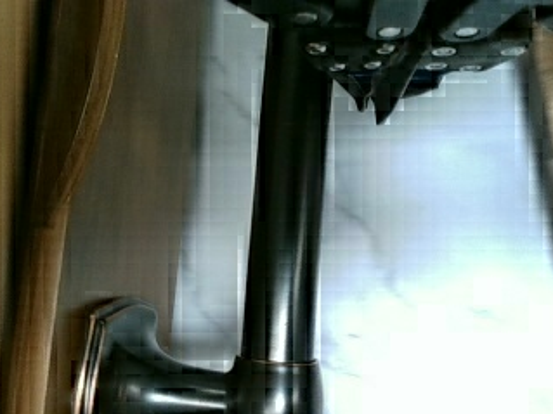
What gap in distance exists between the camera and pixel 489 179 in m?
0.255

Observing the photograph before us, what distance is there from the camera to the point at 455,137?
26.1 cm

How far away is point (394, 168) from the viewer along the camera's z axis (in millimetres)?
264

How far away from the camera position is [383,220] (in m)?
0.262

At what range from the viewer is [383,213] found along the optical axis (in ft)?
0.860
